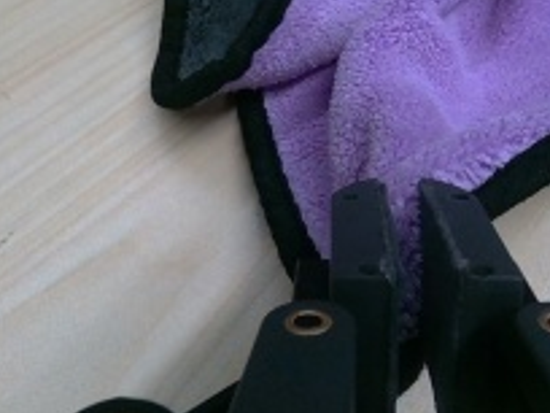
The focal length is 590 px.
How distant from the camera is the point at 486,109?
16.3 centimetres

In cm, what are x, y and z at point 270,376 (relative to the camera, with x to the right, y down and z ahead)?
(0.0, 1.8, 6.2)

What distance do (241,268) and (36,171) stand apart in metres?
0.07

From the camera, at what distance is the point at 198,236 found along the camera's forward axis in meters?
0.17

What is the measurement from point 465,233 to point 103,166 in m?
0.12

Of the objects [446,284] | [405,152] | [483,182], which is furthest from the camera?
[405,152]

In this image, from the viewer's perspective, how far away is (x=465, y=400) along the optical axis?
0.253 ft

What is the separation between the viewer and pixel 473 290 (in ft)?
0.24

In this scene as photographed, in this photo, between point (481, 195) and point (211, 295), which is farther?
point (211, 295)

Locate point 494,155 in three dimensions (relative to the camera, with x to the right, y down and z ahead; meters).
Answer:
(0.046, -0.011, 0.118)

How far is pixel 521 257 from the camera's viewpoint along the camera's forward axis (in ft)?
0.54

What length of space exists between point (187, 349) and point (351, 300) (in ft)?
0.27

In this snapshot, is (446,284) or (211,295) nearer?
(446,284)

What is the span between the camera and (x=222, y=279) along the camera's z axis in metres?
0.16

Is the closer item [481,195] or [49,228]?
[481,195]

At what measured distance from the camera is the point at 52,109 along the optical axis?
18.6cm

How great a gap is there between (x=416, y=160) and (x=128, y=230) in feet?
0.27

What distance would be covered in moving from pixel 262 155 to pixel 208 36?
42mm

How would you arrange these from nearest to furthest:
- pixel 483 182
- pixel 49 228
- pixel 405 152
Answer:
pixel 483 182 < pixel 405 152 < pixel 49 228

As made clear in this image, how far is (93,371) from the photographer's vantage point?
0.15 meters

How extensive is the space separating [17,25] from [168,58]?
0.06 metres

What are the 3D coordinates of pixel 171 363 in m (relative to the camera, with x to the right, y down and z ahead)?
(-0.025, 0.038, 0.150)

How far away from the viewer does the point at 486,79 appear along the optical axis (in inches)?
6.68
